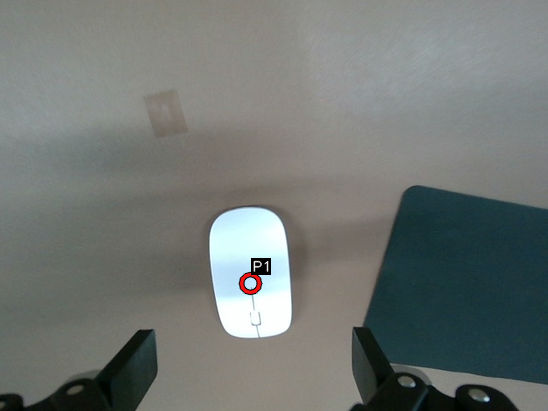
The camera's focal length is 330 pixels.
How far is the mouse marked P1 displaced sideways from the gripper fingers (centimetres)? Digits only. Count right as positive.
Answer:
-1.0
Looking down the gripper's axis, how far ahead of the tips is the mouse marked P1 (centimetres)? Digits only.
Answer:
8.6
